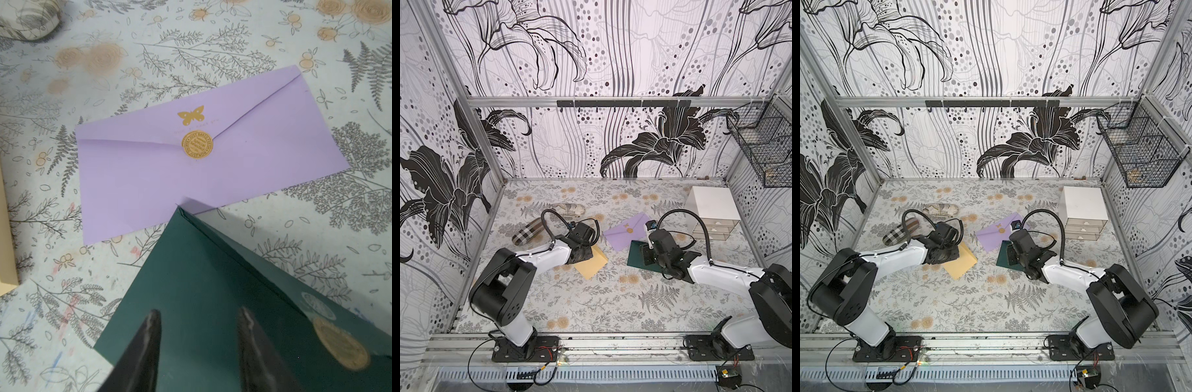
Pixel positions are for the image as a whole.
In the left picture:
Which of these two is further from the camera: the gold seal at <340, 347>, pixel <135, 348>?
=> The gold seal at <340, 347>.
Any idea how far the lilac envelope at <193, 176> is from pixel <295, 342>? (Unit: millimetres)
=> 131 millimeters.
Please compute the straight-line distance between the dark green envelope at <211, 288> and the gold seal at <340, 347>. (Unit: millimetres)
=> 80 millimeters.
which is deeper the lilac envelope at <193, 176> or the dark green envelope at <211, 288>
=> The lilac envelope.
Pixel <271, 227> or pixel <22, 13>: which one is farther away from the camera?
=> Pixel <22, 13>.
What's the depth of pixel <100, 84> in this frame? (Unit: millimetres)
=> 230 millimeters.
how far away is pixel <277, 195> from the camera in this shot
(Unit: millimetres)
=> 175 millimeters.
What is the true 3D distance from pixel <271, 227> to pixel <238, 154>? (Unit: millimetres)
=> 63 millimeters.
